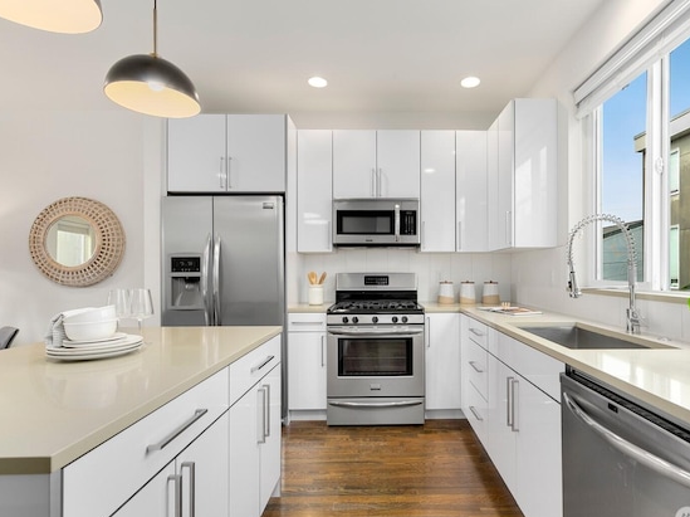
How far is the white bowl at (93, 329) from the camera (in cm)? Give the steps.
Edge pixels: (64, 332), (117, 328)
Actual size ≈ 16.4 cm
Size in the image = sqrt((117 - 64)^2 + (332 - 328)^2) = 53 px
Focal length ≈ 390 px
Distance = focal length * actual size / size in the image = 390 * 16.4 / 53 = 120.7 cm
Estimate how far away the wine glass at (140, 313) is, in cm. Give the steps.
Edge pixels: (140, 288), (140, 333)
Actual size ≈ 16.1 cm
Size in the image = 333 - 288 = 45 px
Distance = focal length * actual size / size in the image = 390 * 16.1 / 45 = 139.5 cm
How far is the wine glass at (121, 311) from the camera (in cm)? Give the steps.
Edge pixels: (115, 288), (118, 329)
Actual size ≈ 14.3 cm
Size in the image = sqrt((118 - 115)^2 + (329 - 288)^2) = 41 px
Distance = focal length * actual size / size in the image = 390 * 14.3 / 41 = 136.0 cm
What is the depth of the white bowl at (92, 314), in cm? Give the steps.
Edge pixels: (63, 317), (116, 311)
Actual size ≈ 16.5 cm
Size in the image = sqrt((116 - 63)^2 + (317 - 311)^2) = 53 px
Distance = focal length * actual size / size in the image = 390 * 16.5 / 53 = 121.4 cm
